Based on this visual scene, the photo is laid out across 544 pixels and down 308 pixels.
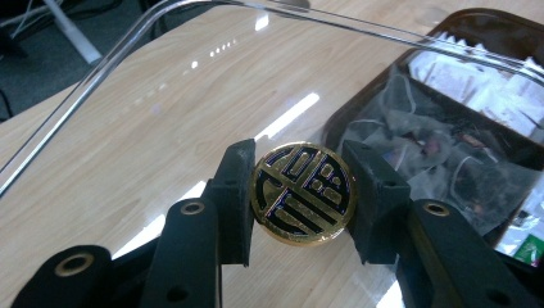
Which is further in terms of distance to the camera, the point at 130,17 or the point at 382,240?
the point at 130,17

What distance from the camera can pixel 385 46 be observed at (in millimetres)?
340

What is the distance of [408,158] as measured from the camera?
0.190 m

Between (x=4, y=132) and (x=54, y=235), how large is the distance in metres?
0.157

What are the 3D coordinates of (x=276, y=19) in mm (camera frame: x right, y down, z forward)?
(6, -186, 383)

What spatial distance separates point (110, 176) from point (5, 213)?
0.308ft

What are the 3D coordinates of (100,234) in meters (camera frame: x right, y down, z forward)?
(-0.145, 0.067, 0.234)

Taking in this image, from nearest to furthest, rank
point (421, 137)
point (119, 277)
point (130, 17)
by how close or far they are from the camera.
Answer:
1. point (119, 277)
2. point (421, 137)
3. point (130, 17)

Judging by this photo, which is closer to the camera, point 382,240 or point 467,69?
point 382,240

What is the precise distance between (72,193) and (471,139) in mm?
346

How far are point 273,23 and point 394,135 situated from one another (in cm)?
25.4

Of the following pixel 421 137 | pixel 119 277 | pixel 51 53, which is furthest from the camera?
pixel 51 53

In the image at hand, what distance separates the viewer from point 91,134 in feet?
0.964

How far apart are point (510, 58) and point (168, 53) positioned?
38.3 centimetres

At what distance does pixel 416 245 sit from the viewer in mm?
64

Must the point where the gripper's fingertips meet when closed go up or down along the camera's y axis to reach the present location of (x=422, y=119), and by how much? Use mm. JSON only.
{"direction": "up", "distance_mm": 34}

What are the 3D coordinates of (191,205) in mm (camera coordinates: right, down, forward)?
(-21, 13, 72)

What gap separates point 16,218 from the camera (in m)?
0.247

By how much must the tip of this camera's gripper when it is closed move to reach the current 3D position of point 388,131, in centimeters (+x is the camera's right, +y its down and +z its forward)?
(7.9, -2.5, 9.9)

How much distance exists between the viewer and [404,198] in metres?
0.073

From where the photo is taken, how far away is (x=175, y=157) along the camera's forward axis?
27.2 cm

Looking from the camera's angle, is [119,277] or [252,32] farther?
[252,32]

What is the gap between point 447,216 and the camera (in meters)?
0.067

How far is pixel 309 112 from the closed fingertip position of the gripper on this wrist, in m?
0.188

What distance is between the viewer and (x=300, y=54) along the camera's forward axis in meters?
0.342

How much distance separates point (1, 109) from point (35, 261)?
139.8 centimetres

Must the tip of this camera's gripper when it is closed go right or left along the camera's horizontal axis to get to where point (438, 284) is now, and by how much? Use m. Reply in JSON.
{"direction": "right", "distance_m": 0.022}
